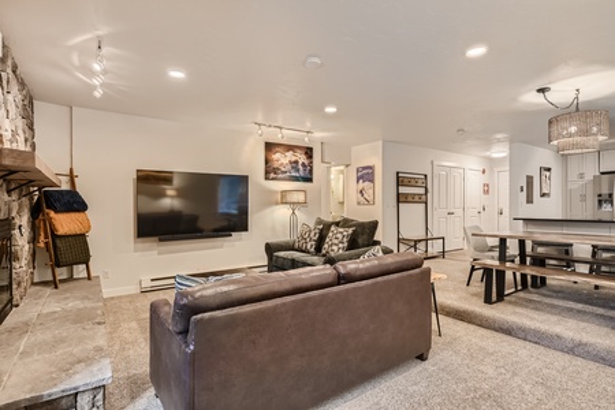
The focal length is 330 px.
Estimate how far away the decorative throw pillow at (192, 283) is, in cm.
185.3
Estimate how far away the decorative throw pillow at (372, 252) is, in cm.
268.9
